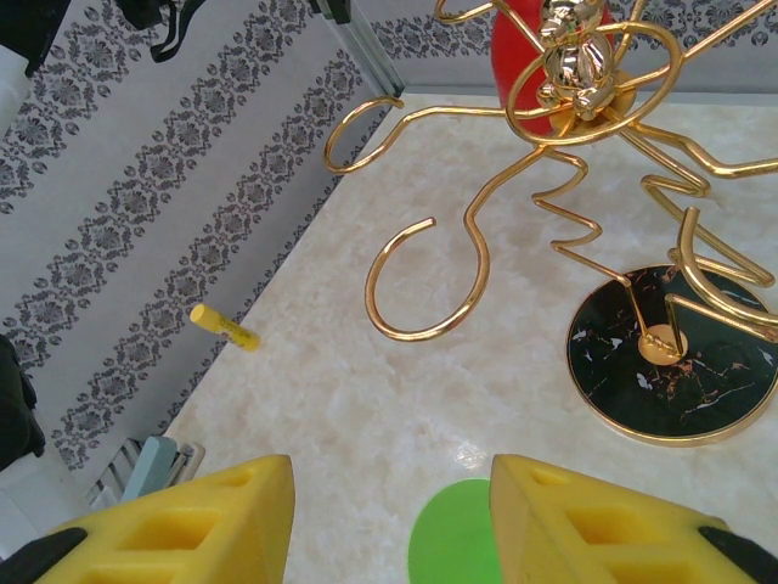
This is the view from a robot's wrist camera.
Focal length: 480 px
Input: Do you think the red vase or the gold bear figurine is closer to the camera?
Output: The gold bear figurine
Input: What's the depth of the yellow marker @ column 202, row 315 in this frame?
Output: ~61.0 cm
